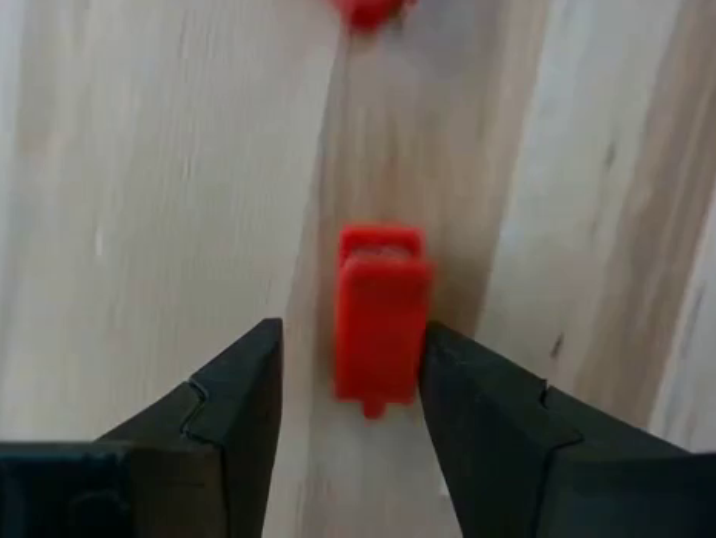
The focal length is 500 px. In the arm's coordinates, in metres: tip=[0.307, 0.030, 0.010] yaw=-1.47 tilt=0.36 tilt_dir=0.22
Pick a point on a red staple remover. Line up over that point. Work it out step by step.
Red staple remover: at (386, 271)
Where the gripper would land: (352, 353)
Gap right in the picture ≈ 0.006 m
Gap up in the picture ≈ 0.018 m
Picture right, in the arm's axes = (cos(yaw), sin(yaw)) = (cos(-1.47), sin(-1.47)) = (0.101, -0.995)
Picture up, in the arm's axes = (-sin(yaw), cos(yaw)) = (0.995, 0.101)
Move = gap right × picture right + gap up × picture up = 0.006 × (0.101, -0.995) + 0.018 × (0.995, 0.101) = (0.019, -0.004) m
Target = tip + move = (0.307, 0.030) + (0.019, -0.004) = (0.326, 0.026) m
Distance to move = √(0.019² + (-0.004)²) = 0.019 m
Already lined up (within 0.02 m)? 0.019 < 0.02, so yes
